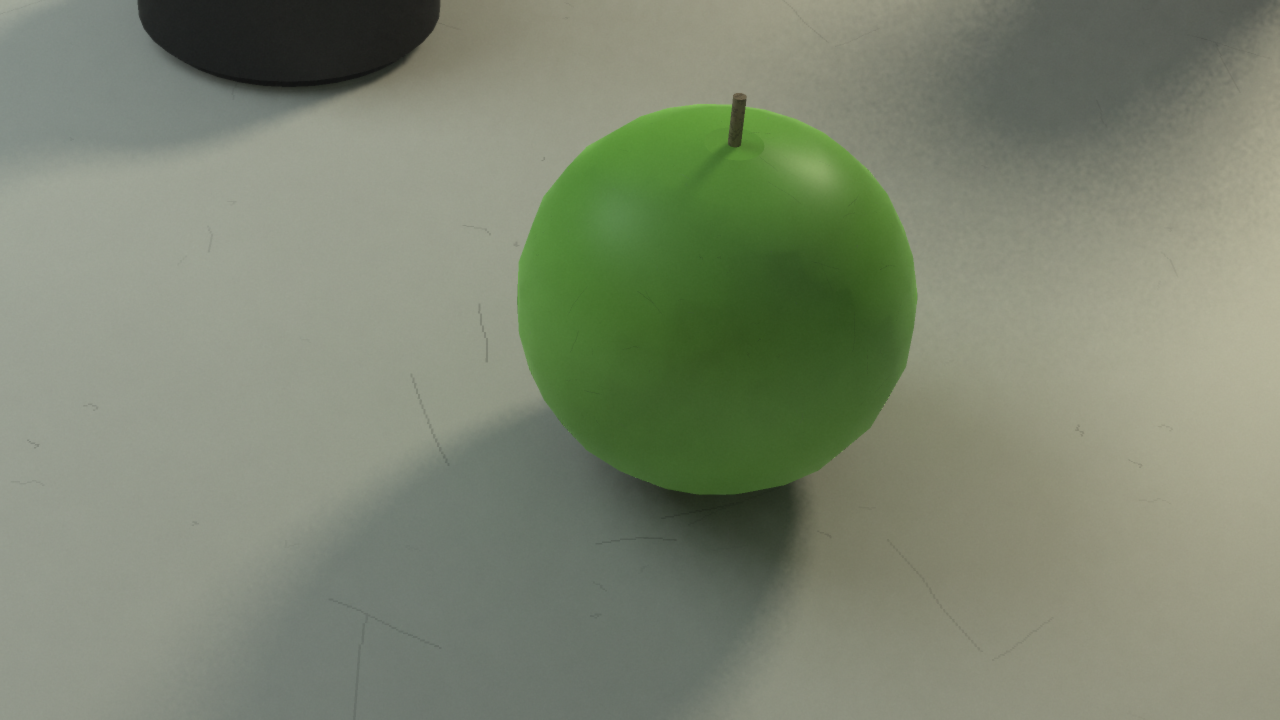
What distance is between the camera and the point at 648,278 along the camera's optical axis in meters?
0.357

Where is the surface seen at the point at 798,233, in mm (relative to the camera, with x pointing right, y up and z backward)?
(28, 23, -360)

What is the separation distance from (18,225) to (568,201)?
0.502 feet

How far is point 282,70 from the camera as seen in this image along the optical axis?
504mm

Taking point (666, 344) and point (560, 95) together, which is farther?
point (560, 95)

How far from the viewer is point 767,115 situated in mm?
384

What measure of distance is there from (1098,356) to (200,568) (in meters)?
0.202

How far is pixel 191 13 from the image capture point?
0.500m

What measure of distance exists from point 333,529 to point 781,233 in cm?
10.5

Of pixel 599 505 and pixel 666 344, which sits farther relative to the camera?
pixel 599 505

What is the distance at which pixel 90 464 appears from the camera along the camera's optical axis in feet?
1.300

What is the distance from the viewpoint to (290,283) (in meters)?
0.447

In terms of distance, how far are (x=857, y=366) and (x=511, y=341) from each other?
3.84 inches

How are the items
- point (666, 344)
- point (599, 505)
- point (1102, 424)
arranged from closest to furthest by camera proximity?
point (666, 344) < point (599, 505) < point (1102, 424)

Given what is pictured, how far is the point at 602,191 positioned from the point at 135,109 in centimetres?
17.9

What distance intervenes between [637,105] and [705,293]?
6.73 inches

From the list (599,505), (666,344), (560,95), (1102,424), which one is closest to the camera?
(666,344)

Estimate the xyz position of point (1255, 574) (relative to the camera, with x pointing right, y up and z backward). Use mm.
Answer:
(122, -42, -395)

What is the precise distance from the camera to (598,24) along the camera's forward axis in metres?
0.548

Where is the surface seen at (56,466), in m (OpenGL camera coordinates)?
(-0.115, -0.021, -0.395)

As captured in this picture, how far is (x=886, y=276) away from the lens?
37.0 centimetres

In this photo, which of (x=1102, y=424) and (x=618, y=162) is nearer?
(x=618, y=162)

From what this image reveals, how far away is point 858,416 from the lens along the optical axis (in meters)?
0.374
